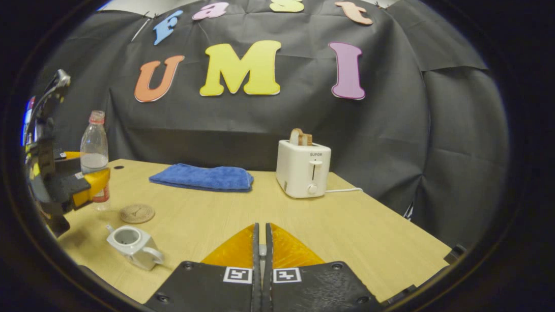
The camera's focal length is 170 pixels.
greater camera distance (the wooden table seen at (345, 229), the white toaster seen at (303, 168)):
the white toaster
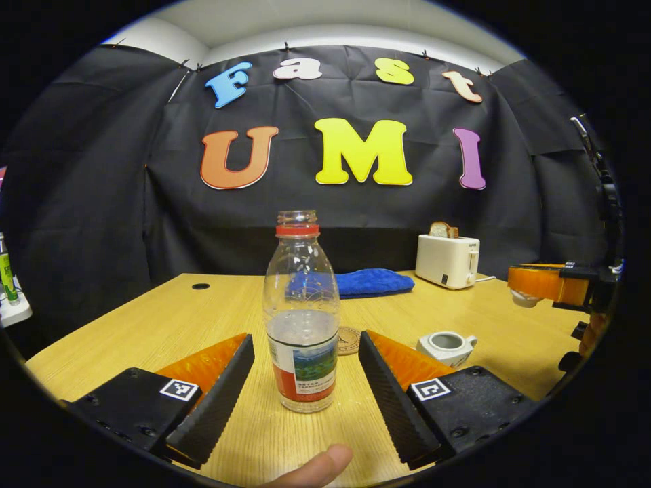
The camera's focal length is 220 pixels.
greater camera distance (the round coaster seen at (347, 341), pixel (335, 234)):
pixel (335, 234)
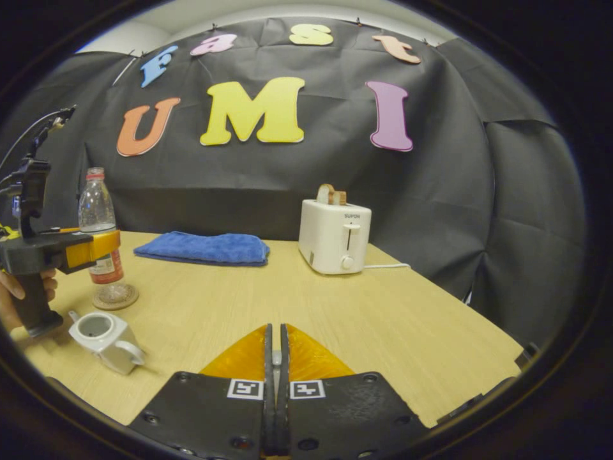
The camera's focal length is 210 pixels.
greater camera distance (pixel (282, 143), the light wooden table seen at (252, 306)):
pixel (282, 143)
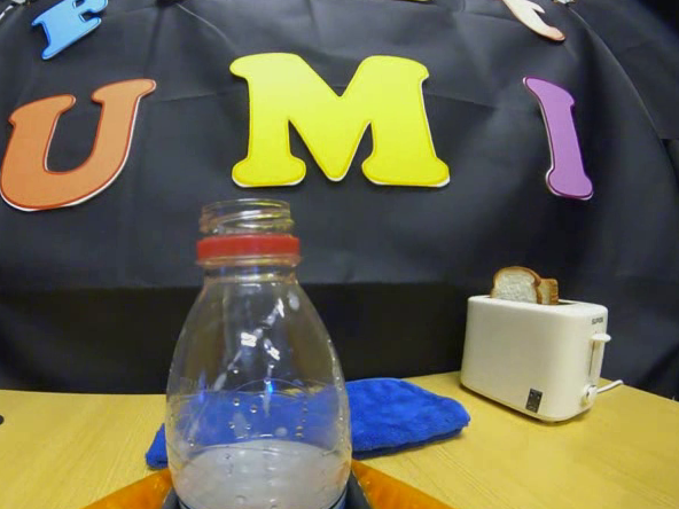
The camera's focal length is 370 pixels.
greater camera distance (pixel (216, 98), pixel (166, 462)):
pixel (216, 98)
